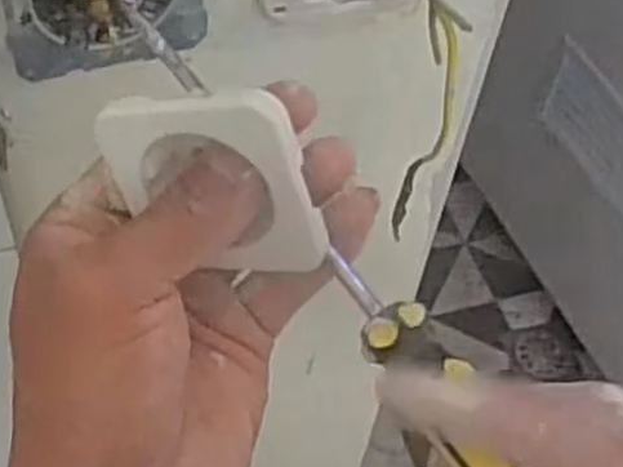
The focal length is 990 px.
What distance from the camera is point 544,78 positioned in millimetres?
1547

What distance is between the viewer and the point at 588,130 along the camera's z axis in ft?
4.998

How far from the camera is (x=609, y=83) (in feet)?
4.795

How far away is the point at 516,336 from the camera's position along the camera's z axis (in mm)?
1846

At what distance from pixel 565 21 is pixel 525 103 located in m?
0.160

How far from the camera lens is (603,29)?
1.440 meters

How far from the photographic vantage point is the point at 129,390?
253 mm

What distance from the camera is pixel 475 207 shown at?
1919 millimetres

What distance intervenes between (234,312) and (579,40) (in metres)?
1.269

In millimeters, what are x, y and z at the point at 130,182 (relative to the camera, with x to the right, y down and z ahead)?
(-50, -14, 270)

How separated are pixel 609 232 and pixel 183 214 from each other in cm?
141.1

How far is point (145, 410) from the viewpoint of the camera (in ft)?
0.844

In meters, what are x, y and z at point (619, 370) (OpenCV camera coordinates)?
(0.479, 0.217, 1.722)

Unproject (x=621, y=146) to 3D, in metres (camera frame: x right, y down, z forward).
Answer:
(0.420, -0.125, 1.485)

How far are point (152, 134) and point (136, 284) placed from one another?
1.60 inches

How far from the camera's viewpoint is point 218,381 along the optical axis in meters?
0.287

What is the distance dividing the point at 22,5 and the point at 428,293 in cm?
155.7
